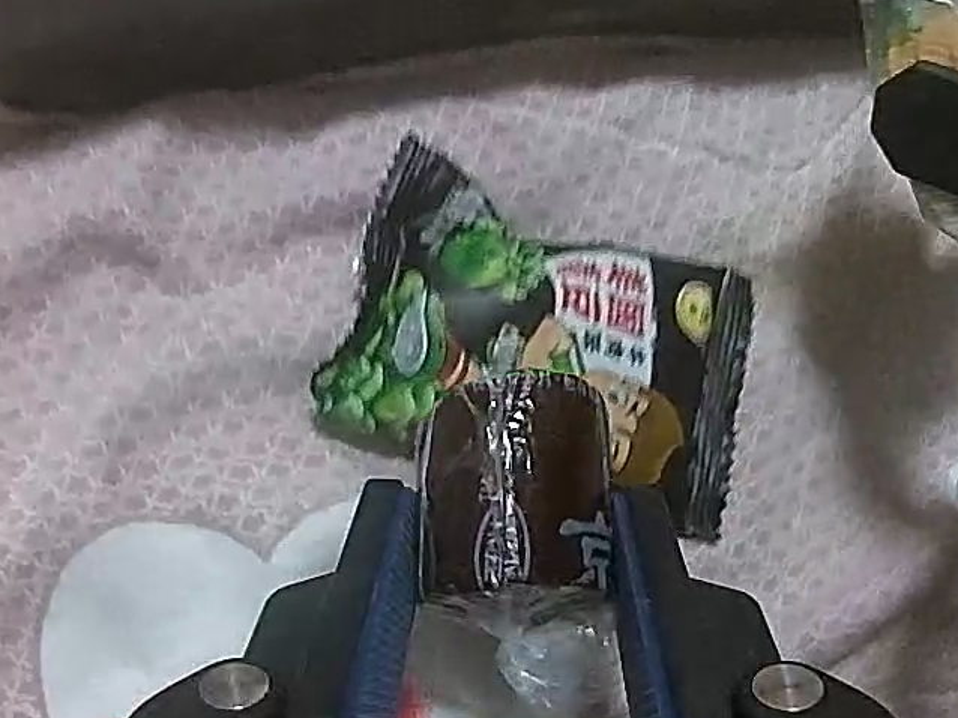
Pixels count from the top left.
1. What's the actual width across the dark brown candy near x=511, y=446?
0.023 m
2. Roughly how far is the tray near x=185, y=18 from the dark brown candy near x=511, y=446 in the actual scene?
0.094 m
